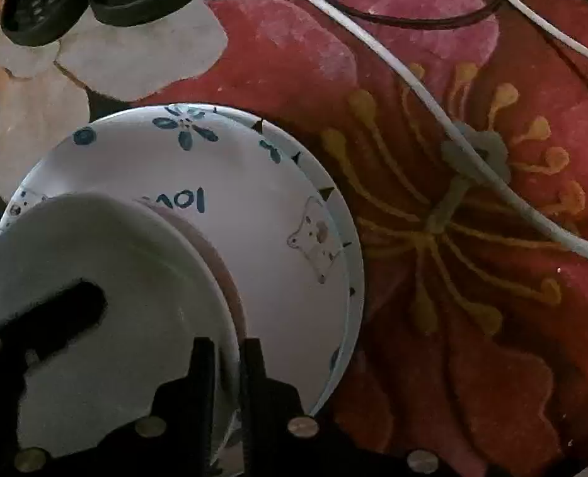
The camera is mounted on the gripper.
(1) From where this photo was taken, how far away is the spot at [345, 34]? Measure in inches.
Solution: 9.2
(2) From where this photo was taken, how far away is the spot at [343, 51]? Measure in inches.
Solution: 9.2
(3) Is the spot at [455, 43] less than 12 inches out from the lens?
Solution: Yep.
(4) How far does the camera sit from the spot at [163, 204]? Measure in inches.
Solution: 7.8
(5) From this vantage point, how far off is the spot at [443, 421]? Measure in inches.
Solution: 7.8
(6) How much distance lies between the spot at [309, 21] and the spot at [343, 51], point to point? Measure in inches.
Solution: 1.4
